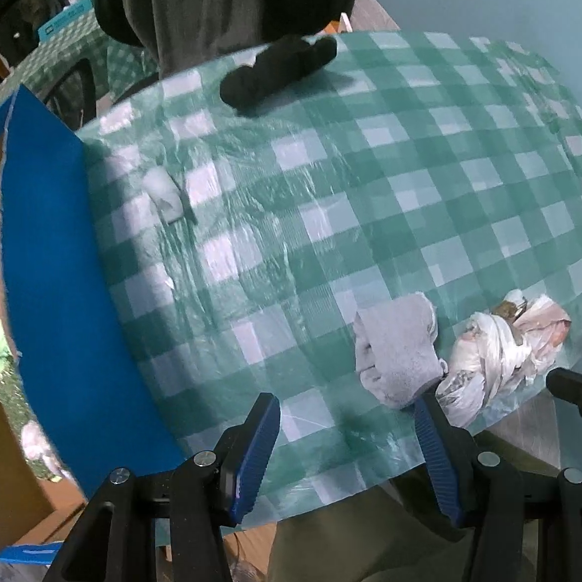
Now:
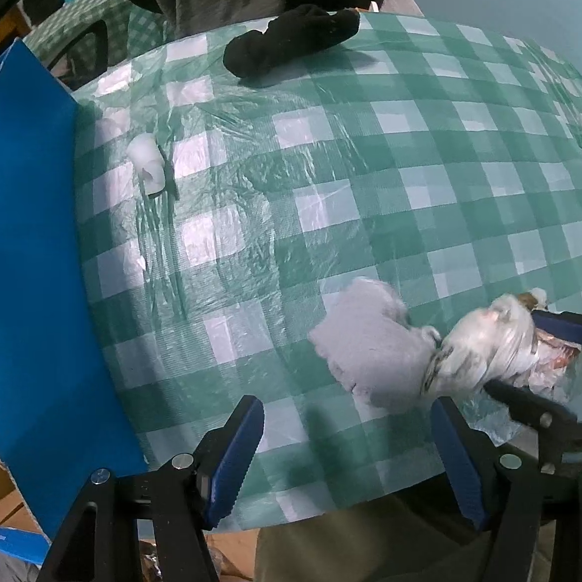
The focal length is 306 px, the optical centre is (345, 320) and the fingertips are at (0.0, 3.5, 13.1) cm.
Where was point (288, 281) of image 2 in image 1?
[303, 286]
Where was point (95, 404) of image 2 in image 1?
[137, 413]
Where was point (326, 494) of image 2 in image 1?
[357, 474]
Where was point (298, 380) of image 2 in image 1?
[322, 371]
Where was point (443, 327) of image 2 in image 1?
[443, 312]
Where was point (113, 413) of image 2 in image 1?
[152, 421]
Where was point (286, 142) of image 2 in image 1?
[286, 164]
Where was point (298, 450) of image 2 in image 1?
[326, 436]
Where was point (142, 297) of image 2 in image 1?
[173, 313]
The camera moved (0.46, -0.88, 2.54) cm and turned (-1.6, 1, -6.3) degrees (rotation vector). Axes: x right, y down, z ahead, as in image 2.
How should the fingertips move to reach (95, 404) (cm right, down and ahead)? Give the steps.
Same point in image 1: (137, 413)
Lens distortion: too large to triangulate
Estimated depth ≈ 12.8 cm
Right of the camera ≈ -14.5 cm
Down from the camera ≈ 4.9 cm
Offset = (right, down, depth) − fingertips = (-14.5, 4.9, 12.8) − (0.0, 3.5, 13.1) = (-14.5, 1.4, -0.3) cm
Between the fingers? no
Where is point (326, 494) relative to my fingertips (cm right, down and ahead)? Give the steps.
Same point in image 1: (357, 474)
Lens distortion: too large to triangulate
Estimated depth ≈ 17.4 cm
Right of the camera ≈ -1.2 cm
Down from the camera ≈ 11.2 cm
Offset = (right, down, depth) − fingertips = (-1.2, 11.2, 17.4) − (0.0, 3.5, 13.1) = (-1.2, 7.7, 4.3) cm
Between the fingers? no
